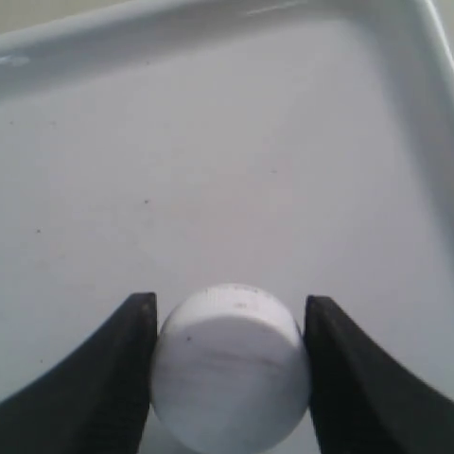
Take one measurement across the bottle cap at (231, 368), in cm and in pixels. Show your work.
Physical span ≈ 3.2 cm
Edge pixels: (151, 368), (307, 368)
Apparent span = 307 − 151 = 156 px
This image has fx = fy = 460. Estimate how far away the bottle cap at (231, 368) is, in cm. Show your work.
Distance from the camera = focal length × physical span / apparent span = 460 × 3.2 / 156 = 9.4 cm
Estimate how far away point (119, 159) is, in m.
0.16
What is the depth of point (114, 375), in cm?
7.9
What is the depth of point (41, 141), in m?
0.16
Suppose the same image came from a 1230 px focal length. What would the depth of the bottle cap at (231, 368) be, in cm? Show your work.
Distance from the camera = focal length × physical span / apparent span = 1230 × 3.2 / 156 = 25.2 cm
